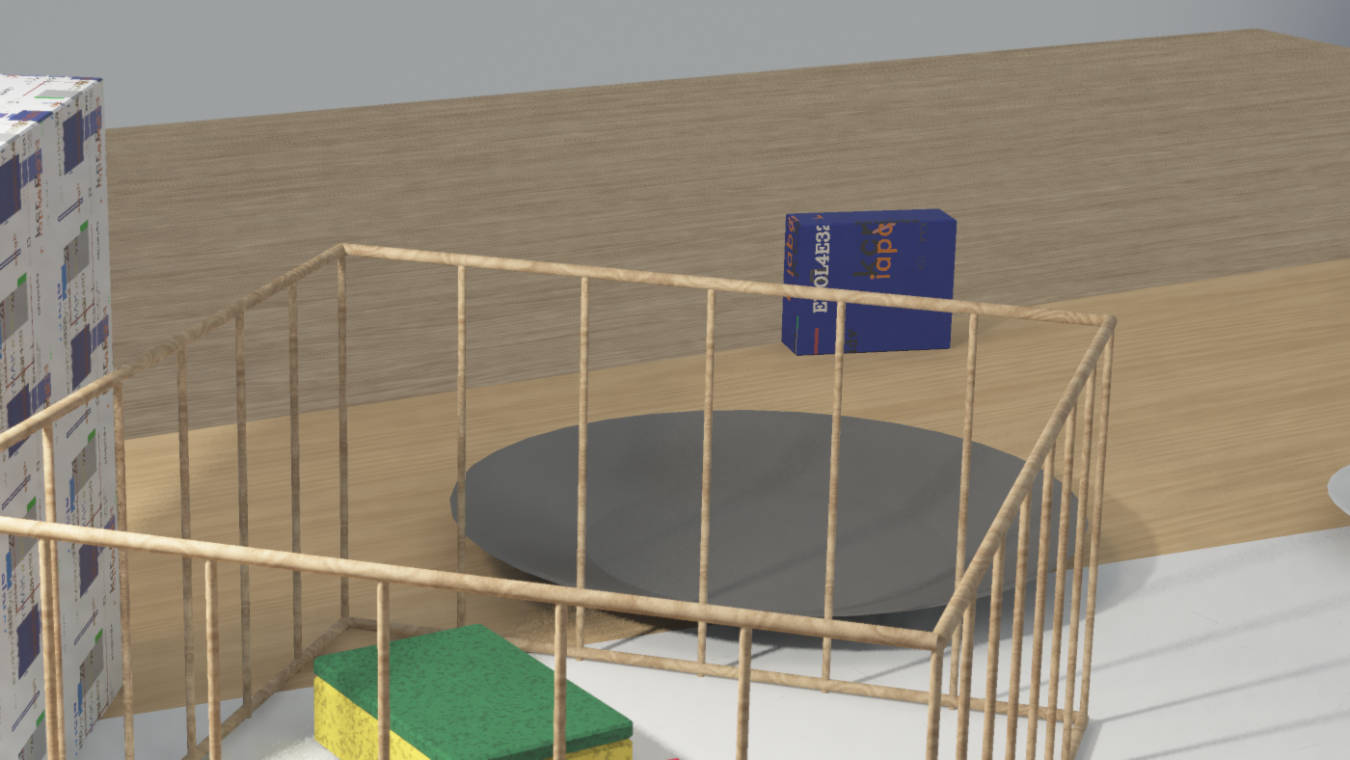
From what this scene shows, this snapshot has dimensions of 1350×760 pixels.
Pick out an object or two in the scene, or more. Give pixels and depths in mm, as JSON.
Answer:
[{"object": "box", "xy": [869, 265], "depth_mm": 1469}]

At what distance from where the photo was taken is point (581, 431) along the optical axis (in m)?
1.03

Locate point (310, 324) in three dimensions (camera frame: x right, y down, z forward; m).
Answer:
(-0.545, -0.083, 4.194)

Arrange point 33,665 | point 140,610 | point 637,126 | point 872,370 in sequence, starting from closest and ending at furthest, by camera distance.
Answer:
1. point 33,665
2. point 140,610
3. point 872,370
4. point 637,126

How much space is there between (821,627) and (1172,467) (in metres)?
0.66

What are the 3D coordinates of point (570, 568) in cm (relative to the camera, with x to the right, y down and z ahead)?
(-4.2, 7.6, 112.7)

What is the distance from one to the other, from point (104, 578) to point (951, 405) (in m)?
0.53

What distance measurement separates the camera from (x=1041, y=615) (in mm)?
857

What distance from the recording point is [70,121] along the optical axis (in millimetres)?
922

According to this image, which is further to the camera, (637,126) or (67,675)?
(637,126)

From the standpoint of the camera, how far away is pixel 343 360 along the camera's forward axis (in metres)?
1.05

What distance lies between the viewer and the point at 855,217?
4.834ft

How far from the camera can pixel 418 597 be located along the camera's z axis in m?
1.12

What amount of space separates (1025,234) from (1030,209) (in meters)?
0.20

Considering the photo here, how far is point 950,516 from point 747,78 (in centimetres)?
513.7

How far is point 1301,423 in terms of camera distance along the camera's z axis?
4.522 ft

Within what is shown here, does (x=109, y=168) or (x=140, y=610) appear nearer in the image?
(x=140, y=610)

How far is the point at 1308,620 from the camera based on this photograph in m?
1.12
